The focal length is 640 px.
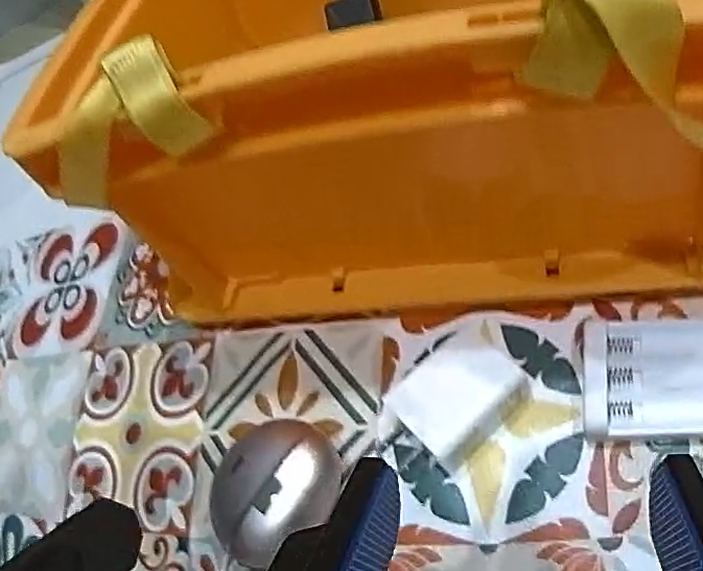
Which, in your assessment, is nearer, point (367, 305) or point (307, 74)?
point (307, 74)

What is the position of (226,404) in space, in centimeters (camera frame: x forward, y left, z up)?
(30.3, 6.2, -5.5)

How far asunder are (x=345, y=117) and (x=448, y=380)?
0.350 feet

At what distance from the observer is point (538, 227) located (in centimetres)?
23.8

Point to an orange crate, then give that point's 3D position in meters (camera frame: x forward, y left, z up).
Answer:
(431, 175), at (0.213, -0.026, 0.037)

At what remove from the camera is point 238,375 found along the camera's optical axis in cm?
30.8

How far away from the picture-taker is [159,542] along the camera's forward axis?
28.0cm

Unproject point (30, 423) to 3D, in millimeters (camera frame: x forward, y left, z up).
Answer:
(354, 201, -78)

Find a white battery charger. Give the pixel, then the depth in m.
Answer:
[680,379], 0.219 m

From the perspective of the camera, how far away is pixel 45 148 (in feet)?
0.692

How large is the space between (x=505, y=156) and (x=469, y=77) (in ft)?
0.126

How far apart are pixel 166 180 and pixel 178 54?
0.405ft

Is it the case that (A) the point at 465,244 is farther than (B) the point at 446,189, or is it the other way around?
(A) the point at 465,244

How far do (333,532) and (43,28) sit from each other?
1.667 metres

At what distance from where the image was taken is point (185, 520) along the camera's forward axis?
28.0 cm

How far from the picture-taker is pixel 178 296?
1.055ft

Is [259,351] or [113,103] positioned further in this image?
[259,351]

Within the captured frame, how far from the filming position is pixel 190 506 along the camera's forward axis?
0.283m

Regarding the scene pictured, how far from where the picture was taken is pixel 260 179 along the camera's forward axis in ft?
0.725
